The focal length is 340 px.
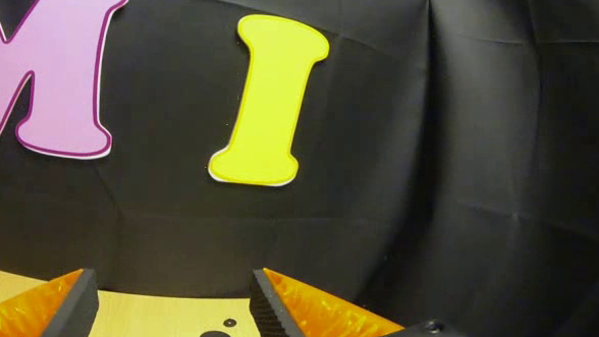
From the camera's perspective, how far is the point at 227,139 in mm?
499

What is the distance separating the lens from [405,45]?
2.051 feet

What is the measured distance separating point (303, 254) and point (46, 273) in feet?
1.736

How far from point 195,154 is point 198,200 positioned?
9.3 cm

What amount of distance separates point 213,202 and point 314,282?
1.205 feet

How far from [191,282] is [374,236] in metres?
0.430

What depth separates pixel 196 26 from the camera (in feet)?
1.348

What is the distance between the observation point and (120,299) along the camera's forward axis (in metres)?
0.544

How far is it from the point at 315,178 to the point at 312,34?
0.288 metres

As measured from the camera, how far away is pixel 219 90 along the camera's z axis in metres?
0.463

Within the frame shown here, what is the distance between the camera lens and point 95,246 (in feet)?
1.563

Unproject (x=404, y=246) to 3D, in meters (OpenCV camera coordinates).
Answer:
(0.269, 0.208, 0.735)

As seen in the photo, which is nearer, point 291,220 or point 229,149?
point 229,149

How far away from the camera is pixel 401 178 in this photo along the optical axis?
2.405 feet

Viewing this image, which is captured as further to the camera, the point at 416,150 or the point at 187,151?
the point at 416,150

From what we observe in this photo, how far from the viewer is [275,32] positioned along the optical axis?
473mm

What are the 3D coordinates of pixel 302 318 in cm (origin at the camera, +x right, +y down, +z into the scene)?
(0.6, 6.1, 10.9)

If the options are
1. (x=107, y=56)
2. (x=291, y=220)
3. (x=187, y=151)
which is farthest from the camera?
(x=291, y=220)

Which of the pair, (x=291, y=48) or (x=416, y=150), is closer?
(x=291, y=48)

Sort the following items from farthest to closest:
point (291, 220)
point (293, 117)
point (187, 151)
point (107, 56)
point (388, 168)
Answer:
point (388, 168) → point (291, 220) → point (293, 117) → point (187, 151) → point (107, 56)

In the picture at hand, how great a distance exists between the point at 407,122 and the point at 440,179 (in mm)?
157

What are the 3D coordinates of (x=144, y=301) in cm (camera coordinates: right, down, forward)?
(-28.9, 32.6, 56.7)

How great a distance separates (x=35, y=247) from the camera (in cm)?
42.7
